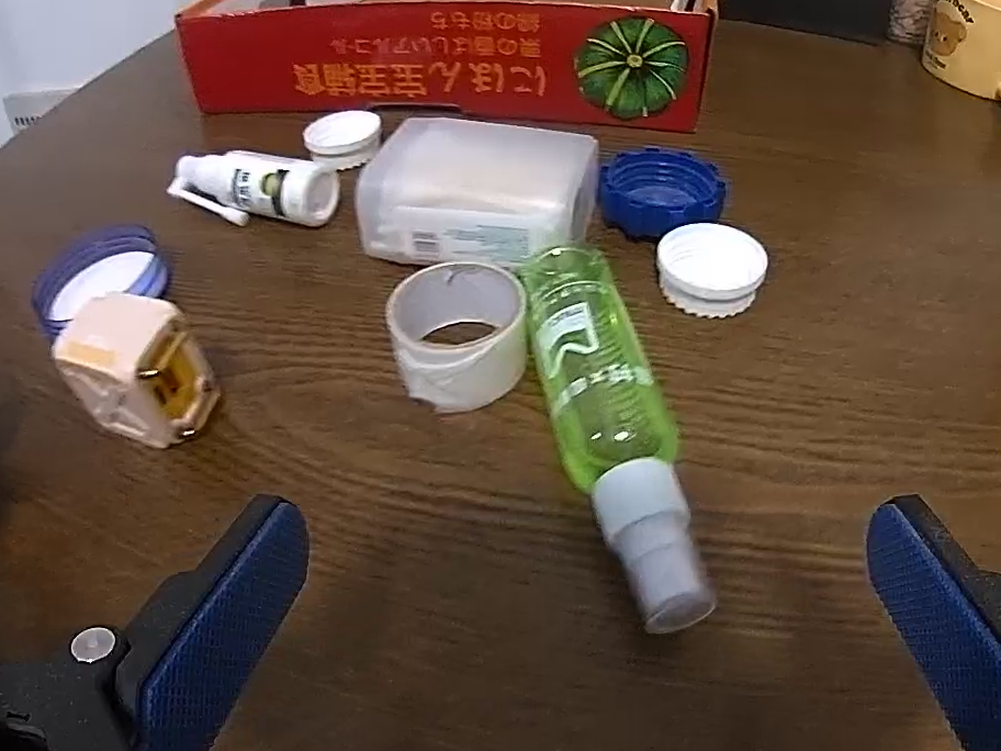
> Applying a synthetic depth-of-field filter focused right near the lens, which would lose less detail, the yellow mug or the white tape roll?
The white tape roll.
> Sharing only one half of the picture, right or left, which half would mostly show the yellow mug?
Right.
> Nudging the yellow mug so it sits further from the image's vertical centre line means moving it which way, right or left?
Right.
> Would the white tape roll lead if the white tape roll and the yellow mug got reeled in toward the camera together?
Yes.
> Which direction, left or right as seen in the image, should the white tape roll be nudged to get it closer to the green spray bottle at (614,429)?
Right.
> A tight bounding box around the green spray bottle at (614,429) must grow to also include the white tape roll. Which side edge has to be pushed outward, the right or left one?
Left.
